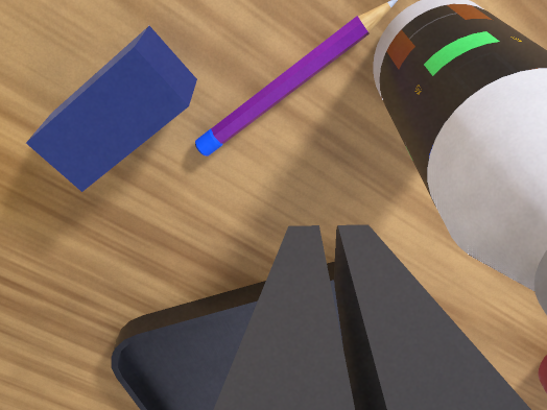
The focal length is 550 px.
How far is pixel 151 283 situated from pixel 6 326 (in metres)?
0.083

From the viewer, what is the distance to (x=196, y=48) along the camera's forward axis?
0.691 feet

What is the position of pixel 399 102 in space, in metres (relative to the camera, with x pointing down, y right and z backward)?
(-0.032, 0.040, -0.172)

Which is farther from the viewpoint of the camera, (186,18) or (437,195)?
(186,18)

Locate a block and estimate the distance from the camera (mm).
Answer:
[115,111], 193 mm

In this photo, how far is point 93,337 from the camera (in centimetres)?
28.9

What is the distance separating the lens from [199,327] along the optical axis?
0.926 feet

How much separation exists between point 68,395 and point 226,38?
22.5 centimetres

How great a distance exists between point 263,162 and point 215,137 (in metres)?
0.026

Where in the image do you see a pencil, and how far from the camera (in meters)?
[291,78], 0.209 meters

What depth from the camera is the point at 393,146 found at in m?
0.233

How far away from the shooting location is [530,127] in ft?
0.373

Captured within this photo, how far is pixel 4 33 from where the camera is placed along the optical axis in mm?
207

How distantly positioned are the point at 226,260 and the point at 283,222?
3.5 cm

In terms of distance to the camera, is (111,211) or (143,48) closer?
(143,48)

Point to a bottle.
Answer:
[512, 159]

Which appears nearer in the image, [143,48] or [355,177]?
[143,48]

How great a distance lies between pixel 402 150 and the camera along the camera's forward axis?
9.22 inches

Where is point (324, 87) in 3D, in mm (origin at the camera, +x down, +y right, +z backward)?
(-47, 20, -219)

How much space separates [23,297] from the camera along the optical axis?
274 millimetres
